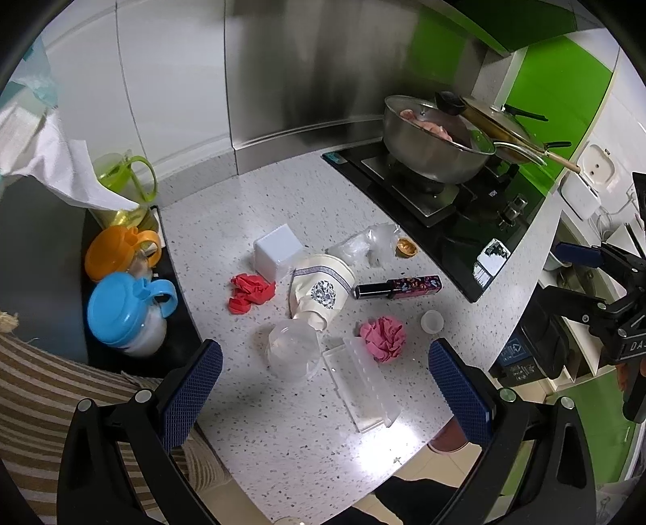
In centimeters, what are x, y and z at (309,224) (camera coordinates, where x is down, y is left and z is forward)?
(-7.9, 2.4, 38.9)

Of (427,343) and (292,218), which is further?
(292,218)

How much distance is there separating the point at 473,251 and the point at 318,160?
0.360 m

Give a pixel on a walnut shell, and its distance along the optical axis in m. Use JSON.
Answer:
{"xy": [405, 247], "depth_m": 0.377}

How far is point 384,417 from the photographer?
247 mm

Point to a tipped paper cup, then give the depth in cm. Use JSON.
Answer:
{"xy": [321, 289], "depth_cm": 29.5}

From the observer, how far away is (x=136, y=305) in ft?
0.652

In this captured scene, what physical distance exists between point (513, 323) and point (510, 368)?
0.927 meters

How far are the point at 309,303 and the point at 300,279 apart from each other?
0.046m

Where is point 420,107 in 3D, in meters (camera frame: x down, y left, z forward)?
(-0.362, -0.205, 0.422)

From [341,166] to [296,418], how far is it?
0.451m

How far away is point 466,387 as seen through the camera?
0.230 ft

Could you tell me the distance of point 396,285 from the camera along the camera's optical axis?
319mm

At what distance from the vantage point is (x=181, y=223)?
1.188ft

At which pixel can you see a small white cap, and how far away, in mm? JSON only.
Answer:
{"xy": [431, 321], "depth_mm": 320}

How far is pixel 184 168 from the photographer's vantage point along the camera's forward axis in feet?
1.162

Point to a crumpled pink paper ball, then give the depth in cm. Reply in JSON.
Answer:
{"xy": [383, 337], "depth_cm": 27.5}

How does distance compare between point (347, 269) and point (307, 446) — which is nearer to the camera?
point (307, 446)

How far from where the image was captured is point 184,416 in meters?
0.066

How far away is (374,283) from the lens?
32.4 centimetres

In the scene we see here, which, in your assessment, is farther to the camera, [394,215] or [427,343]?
[394,215]

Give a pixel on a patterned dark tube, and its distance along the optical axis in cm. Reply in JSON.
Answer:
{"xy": [397, 288], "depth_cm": 31.8}

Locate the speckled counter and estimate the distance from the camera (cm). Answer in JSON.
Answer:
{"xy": [291, 436], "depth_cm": 22.8}
